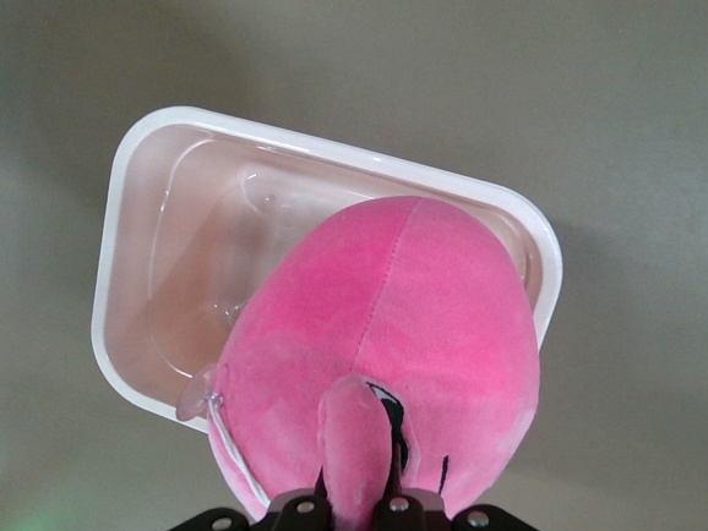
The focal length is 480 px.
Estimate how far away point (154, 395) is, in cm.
37.7
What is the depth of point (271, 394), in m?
0.176
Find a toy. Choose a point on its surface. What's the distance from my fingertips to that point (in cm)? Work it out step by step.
Where the fingertips would meet: at (363, 468), depth ~ 16.4 cm
Toy: at (387, 330), depth ~ 17.9 cm
Forward = object depth - fingertip depth = 17.9 - 16.4 = 1.5 cm
Right of the fingertips ~ 0.8 cm
Down from the fingertips ~ -4.6 cm
Total distance = sqrt(forward**2 + right**2 + down**2) = sqrt(1.5**2 + 0.8**2 + (-4.6)**2) = 4.9 cm
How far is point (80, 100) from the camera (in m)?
0.498
